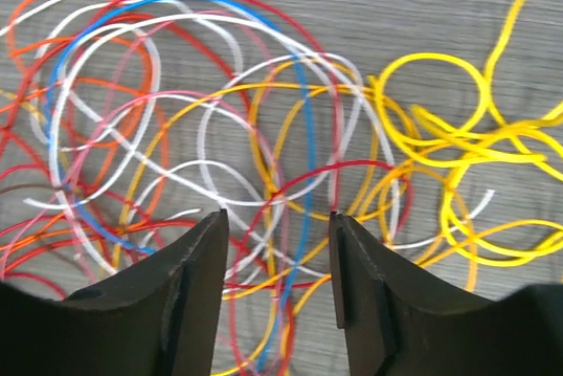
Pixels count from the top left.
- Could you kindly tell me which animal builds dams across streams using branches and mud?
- Beavers build dams from branches and mud.
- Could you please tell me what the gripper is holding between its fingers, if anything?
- Nothing appears to be gripped.
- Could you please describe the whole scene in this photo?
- Many thin cords in yellow, white, red, orange, pink and blue lie in a loose tangle on a grey, streaky surface. A mass of bright yellow loops is on the right, while the other colours are mostly on the left and in the middle. Two black gripper fingers reach in from the bottom of the view.
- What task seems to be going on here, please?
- The gripper seems to be getting ready to pick up or sort out some tangled cords.
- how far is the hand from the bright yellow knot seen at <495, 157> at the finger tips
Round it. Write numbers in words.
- Four inches.
